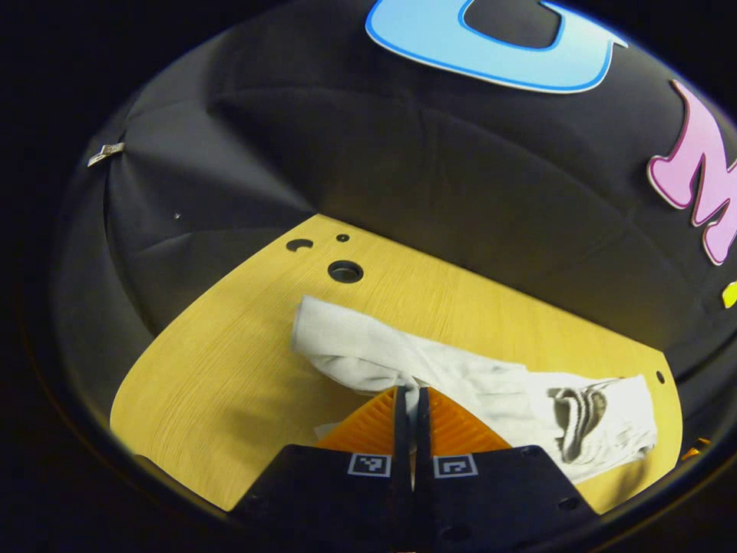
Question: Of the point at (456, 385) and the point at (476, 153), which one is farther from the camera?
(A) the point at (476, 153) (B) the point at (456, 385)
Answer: (A)

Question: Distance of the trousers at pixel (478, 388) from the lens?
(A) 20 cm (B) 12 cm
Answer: (A)

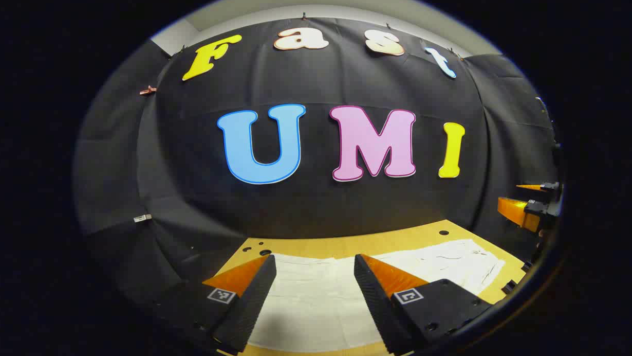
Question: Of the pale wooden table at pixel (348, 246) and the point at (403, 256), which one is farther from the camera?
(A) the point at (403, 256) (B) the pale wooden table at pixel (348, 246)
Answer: (B)

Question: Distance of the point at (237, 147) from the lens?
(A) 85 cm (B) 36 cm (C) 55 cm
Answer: (C)

